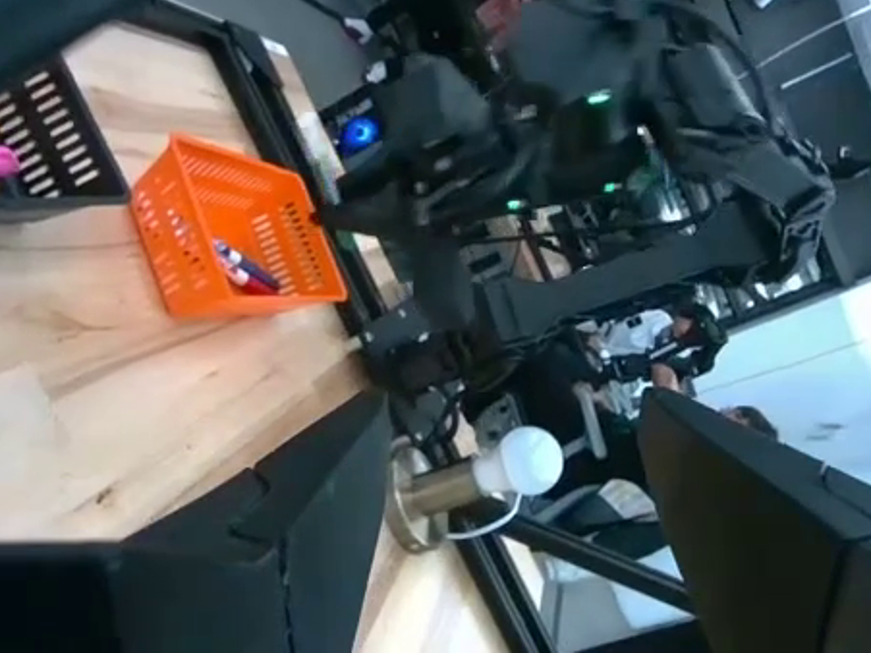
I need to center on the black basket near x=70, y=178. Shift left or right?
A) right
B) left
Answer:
B
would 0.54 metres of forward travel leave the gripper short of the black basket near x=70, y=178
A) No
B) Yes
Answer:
A
